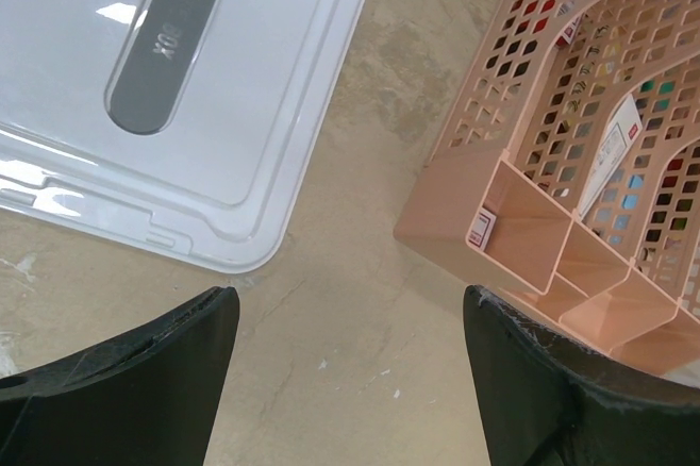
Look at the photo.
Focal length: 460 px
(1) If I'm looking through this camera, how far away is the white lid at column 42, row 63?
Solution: 24.0 cm
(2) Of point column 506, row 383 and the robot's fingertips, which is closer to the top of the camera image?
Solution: the robot's fingertips
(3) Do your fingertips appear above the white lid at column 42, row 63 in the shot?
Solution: no
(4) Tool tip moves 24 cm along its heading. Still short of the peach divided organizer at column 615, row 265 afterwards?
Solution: no
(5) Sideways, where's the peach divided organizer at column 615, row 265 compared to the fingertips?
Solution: right 20.5 cm
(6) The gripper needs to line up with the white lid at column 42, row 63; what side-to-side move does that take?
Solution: left 16.8 cm
